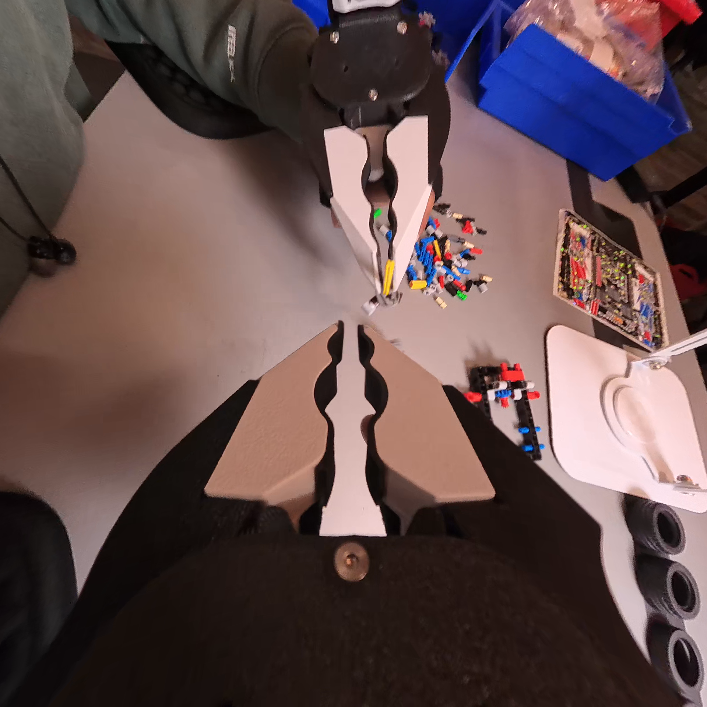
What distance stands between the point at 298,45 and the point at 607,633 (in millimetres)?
344

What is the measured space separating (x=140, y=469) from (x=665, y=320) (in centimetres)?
64.1

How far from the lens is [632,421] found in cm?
31.9

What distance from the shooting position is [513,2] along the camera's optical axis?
1.546ft

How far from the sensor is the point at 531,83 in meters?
0.40

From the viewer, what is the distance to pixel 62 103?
209 millimetres

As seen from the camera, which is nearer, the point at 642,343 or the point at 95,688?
the point at 95,688

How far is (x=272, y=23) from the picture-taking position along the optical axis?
0.738 ft

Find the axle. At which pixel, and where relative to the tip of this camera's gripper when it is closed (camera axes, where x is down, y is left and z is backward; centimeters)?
(388,274), offset (-3.2, -2.1, -2.3)

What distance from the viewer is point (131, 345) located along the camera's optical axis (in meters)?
0.20

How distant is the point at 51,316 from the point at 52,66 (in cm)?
16.5

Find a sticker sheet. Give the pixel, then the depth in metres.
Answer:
(608, 275), 0.416 metres

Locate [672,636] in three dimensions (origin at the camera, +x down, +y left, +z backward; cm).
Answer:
(23.5, -26.5, -24.6)

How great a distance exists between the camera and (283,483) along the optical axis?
6.5 cm

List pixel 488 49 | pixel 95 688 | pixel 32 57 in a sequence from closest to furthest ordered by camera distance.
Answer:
1. pixel 95 688
2. pixel 32 57
3. pixel 488 49

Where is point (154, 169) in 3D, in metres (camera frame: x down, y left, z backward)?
(-0.155, 0.168, -0.250)

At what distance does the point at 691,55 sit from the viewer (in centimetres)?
246.7

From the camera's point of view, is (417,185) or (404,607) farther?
(417,185)

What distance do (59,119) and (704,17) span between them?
4083 mm
